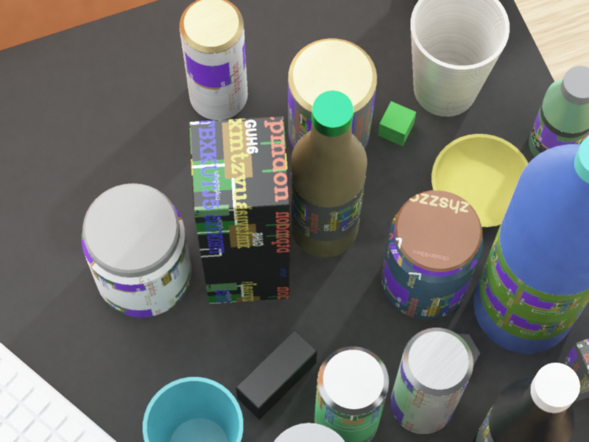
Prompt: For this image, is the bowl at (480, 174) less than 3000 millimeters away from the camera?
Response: Yep.

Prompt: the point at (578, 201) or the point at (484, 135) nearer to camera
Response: point at (578, 201)

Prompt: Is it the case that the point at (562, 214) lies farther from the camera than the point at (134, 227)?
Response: Nope.

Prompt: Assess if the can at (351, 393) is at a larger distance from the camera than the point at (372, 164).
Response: Nope.

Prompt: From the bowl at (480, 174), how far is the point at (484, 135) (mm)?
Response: 35

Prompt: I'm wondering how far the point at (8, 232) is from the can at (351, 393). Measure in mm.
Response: 369

